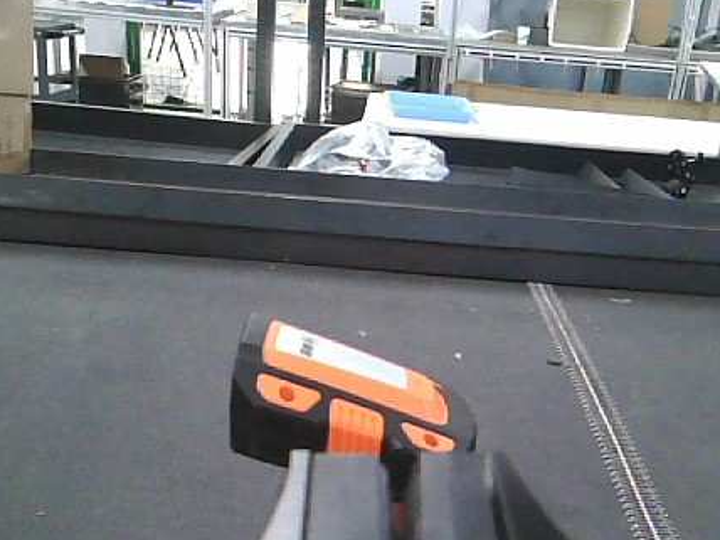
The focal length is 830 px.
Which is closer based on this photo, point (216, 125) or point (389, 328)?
point (389, 328)

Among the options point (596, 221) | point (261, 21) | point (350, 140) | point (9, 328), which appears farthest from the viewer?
point (261, 21)

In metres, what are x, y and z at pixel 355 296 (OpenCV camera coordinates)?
(-0.005, 0.028, 0.859)

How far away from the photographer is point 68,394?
0.65 metres

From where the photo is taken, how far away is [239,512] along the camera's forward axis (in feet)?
1.70

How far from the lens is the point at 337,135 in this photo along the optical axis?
169.9cm

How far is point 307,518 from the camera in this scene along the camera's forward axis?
0.332ft

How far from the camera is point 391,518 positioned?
0.10 m

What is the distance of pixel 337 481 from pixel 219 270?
820 mm

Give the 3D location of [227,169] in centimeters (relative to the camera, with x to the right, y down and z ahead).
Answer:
(-18.3, -13.9, 116.2)

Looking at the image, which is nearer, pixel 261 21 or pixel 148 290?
pixel 148 290

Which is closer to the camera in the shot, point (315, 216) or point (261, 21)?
point (315, 216)

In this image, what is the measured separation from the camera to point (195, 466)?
0.56 metres

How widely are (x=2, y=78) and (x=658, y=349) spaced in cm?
85.7

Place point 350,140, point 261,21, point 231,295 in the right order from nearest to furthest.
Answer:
point 231,295
point 350,140
point 261,21

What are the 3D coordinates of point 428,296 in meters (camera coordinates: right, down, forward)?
(0.071, 0.029, 0.872)

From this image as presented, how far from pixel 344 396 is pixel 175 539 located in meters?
0.24

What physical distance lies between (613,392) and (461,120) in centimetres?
160.1

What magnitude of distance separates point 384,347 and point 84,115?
50.53 inches

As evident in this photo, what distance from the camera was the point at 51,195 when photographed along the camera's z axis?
934 millimetres

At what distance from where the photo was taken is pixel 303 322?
0.79m

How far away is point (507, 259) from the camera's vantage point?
36.71 inches

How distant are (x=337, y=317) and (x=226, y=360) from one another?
5.49 inches
